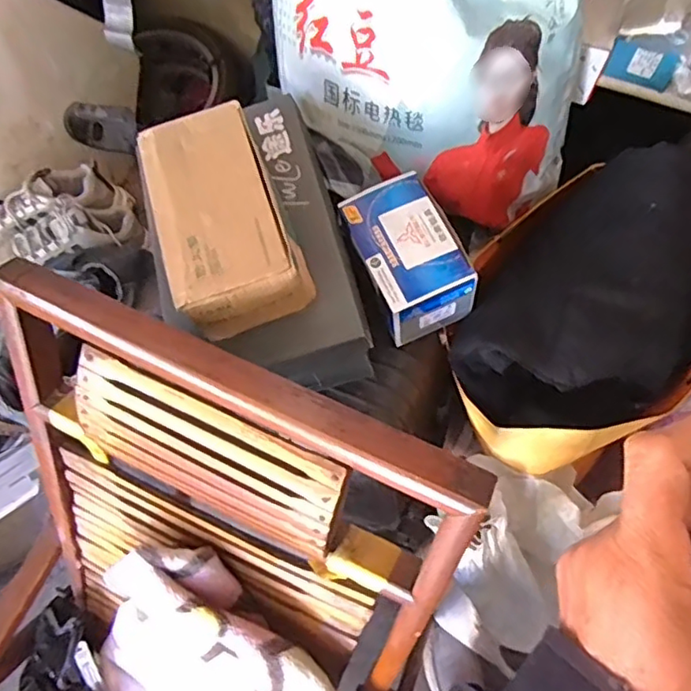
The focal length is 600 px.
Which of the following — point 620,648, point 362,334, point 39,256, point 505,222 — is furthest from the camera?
point 39,256

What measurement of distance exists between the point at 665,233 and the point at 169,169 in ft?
1.542

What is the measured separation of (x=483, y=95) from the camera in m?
0.557

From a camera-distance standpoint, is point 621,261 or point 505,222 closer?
point 621,261

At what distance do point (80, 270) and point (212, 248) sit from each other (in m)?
0.325

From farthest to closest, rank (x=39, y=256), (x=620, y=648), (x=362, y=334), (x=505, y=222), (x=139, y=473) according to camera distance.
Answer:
(x=39, y=256), (x=505, y=222), (x=139, y=473), (x=362, y=334), (x=620, y=648)

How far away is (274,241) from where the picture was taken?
50.3 centimetres

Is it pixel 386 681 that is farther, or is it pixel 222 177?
pixel 386 681

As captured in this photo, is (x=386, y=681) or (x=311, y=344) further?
(x=386, y=681)

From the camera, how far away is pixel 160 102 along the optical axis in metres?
1.191

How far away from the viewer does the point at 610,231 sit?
593mm

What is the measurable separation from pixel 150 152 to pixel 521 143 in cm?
36.7

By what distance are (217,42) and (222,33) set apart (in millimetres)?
20

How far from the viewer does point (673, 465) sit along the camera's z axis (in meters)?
0.219

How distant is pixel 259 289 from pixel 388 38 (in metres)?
0.259

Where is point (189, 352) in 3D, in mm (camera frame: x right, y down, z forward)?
(-121, 6, 466)

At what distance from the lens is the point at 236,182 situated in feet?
1.720

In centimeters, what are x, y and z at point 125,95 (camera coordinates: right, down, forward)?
(-37.2, -42.3, 101.3)

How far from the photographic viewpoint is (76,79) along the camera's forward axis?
3.070 ft

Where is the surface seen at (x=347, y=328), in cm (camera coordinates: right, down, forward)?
(0.2, -1.5, 53.2)

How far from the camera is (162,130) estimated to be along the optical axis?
1.815 ft

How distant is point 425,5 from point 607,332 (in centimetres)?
33.4

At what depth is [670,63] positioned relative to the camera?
67.5 centimetres
